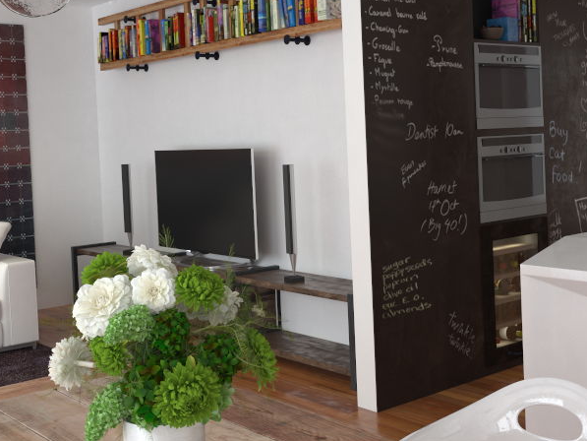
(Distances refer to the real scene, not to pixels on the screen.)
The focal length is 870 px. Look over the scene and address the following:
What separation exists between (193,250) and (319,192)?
1.25 metres

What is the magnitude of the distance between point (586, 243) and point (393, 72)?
1.42 m

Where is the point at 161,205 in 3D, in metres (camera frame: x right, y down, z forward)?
(-0.95, -0.11, 6.42)

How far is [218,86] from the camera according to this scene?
604 cm

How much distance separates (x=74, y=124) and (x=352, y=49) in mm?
3944

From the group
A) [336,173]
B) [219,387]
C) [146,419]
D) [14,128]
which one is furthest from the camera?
[14,128]

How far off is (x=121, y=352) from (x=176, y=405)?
0.13 m

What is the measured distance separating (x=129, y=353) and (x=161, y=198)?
5047 mm

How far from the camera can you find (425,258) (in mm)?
4391

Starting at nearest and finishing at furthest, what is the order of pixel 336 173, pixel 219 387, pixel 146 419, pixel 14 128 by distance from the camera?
pixel 146 419, pixel 219 387, pixel 336 173, pixel 14 128

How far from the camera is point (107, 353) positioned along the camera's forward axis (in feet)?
4.56

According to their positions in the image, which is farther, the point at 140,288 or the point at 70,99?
the point at 70,99

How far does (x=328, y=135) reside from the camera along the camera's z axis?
5.16 metres

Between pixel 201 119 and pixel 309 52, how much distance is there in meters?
1.31

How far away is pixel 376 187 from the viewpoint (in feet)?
13.6

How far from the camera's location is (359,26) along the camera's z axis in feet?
13.4

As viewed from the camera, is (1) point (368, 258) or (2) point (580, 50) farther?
(2) point (580, 50)

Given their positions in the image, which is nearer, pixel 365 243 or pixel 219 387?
pixel 219 387

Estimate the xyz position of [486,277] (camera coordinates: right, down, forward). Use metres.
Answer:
(1.04, 0.30, 4.66)

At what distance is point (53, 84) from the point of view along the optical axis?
7.31m

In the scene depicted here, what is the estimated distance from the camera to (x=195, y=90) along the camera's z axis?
248 inches

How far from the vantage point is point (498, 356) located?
4753 mm

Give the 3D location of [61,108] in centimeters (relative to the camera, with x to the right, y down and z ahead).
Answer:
(-193, -94, 737)
